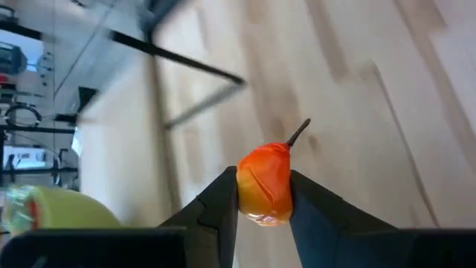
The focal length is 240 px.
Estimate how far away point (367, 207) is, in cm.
22.7
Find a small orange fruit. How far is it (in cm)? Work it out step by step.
Location: (265, 184)
Opposite edges: (238, 163), (290, 173)
Span in pixels = √((290 − 238)² + (173 − 163)²) = 53 px
True span ≈ 2.1 cm
Distance from the camera = focal length × true span ÷ span in pixels = 240 × 2.1 ÷ 53 = 9.5 cm
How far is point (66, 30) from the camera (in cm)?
389.4
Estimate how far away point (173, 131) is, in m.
0.448
